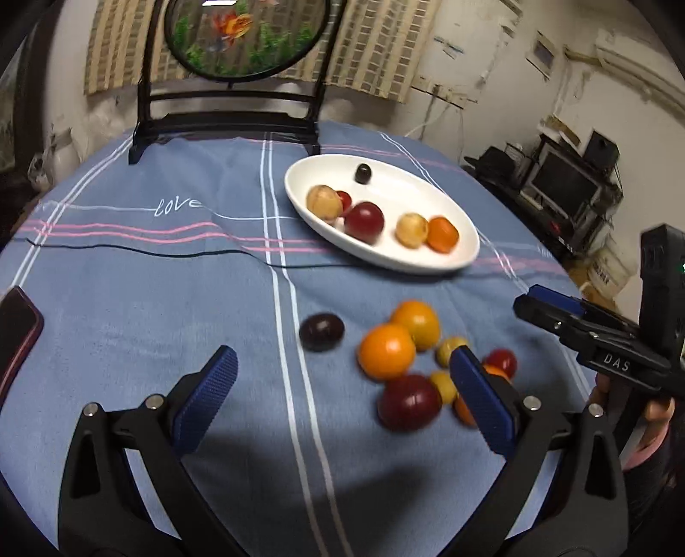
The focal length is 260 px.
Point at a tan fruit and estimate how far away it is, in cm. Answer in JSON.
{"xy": [323, 202], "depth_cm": 25.2}
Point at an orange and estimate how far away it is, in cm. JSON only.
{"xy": [442, 235], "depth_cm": 28.4}
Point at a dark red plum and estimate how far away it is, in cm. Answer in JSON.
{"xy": [408, 403], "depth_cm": 13.3}
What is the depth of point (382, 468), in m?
0.124
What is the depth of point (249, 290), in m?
0.198
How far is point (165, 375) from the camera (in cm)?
13.1
